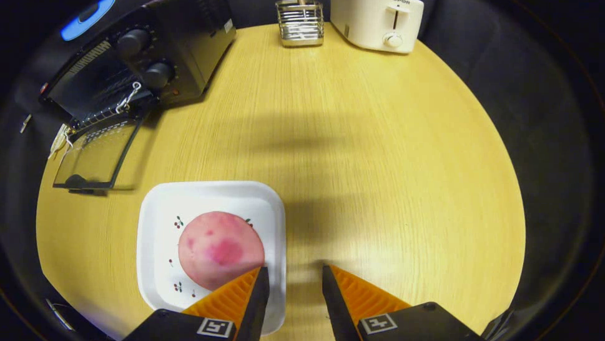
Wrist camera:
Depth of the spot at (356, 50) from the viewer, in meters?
0.270
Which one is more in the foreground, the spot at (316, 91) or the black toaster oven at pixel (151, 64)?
black toaster oven at pixel (151, 64)
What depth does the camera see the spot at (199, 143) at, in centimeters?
20.6
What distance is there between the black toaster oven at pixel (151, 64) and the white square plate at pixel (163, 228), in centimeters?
20.0
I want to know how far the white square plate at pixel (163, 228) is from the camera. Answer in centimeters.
16.4
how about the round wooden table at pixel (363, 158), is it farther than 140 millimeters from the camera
yes
